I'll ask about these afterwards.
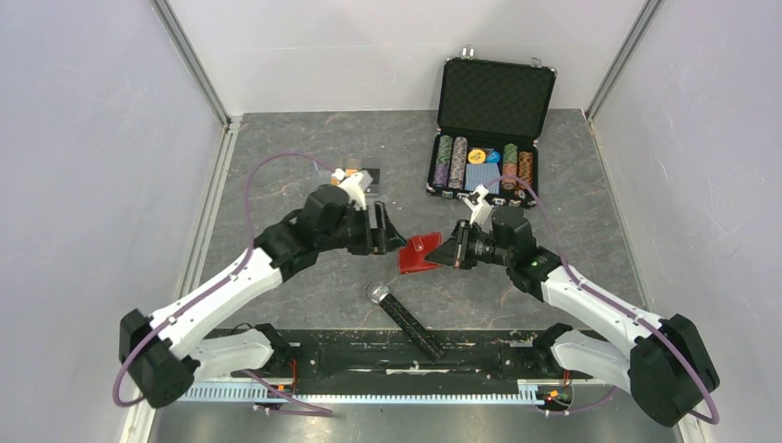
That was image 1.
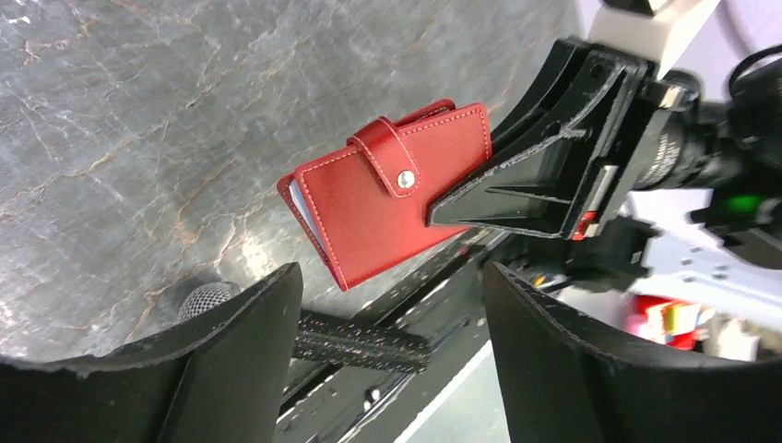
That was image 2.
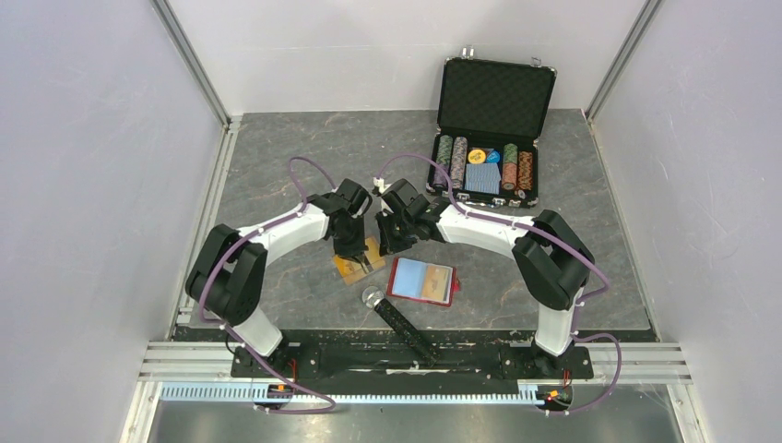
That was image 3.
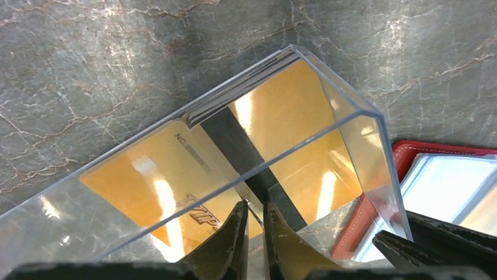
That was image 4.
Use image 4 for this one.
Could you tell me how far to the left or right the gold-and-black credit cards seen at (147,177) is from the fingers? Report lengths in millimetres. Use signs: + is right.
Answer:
-50
